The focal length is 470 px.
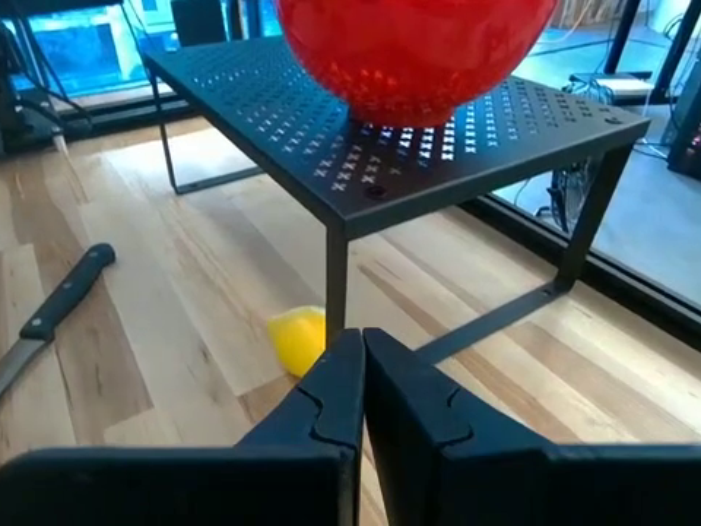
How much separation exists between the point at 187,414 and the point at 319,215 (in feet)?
0.491

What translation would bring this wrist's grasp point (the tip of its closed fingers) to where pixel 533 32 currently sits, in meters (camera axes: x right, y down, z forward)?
(0.079, -0.124, 0.111)

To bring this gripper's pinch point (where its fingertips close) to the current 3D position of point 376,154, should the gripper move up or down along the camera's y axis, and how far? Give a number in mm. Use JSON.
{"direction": "up", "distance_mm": 73}

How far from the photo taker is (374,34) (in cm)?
20.2

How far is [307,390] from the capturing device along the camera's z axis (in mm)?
72

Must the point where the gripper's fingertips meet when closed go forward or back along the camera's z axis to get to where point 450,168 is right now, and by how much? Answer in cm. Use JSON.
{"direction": "forward", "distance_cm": 11.9}

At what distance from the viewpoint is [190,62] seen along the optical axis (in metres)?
0.378

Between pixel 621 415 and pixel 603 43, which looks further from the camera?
pixel 603 43

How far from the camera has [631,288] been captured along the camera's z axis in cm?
35.5

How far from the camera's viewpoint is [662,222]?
2.087 meters

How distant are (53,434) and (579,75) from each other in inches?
152.16

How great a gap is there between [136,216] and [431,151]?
315 mm

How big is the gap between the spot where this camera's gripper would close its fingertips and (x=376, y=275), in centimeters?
27.4

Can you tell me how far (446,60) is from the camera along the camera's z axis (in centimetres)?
21.2

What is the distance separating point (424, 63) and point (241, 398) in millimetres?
208

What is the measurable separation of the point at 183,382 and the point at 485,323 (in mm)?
208

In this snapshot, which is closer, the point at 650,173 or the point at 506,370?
the point at 506,370

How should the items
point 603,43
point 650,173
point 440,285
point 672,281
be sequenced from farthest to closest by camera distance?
1. point 603,43
2. point 650,173
3. point 672,281
4. point 440,285

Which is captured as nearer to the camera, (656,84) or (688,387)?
(688,387)

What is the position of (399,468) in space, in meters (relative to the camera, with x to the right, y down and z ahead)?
(0.008, 0.032, 0.074)

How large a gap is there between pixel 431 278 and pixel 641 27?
14.288ft

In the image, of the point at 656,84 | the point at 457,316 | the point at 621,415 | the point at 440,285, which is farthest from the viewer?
the point at 656,84

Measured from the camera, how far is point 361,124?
0.897 feet

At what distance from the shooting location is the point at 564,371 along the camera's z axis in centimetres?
30.9

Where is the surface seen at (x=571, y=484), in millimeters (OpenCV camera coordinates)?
(17, 17, 36)

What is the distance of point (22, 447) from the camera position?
24.7 centimetres

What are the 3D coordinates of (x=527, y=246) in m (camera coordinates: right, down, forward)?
(0.152, -0.015, 0.418)
